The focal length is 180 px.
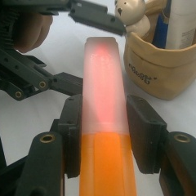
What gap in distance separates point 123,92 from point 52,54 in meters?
0.225

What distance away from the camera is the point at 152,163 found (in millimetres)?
78

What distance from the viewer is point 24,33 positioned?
15.2cm

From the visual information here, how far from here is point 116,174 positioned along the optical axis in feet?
0.229

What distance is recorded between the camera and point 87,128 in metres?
0.083

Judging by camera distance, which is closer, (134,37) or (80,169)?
(80,169)

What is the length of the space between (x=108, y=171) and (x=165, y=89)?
139 mm

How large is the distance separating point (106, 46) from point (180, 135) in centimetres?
6.8

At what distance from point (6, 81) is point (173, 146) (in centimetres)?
12.8

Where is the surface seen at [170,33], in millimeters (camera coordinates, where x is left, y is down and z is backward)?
(-70, -62, -177)

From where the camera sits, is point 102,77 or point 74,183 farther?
point 74,183

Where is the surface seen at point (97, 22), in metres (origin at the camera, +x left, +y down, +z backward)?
(0.000, -0.051, -0.120)

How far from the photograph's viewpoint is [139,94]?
0.719ft

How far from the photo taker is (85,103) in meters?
0.091

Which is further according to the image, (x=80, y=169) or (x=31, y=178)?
(x=80, y=169)

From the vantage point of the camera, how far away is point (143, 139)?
0.244ft

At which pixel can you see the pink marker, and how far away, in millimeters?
(104, 98), 90 millimeters

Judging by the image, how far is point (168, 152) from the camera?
0.068m
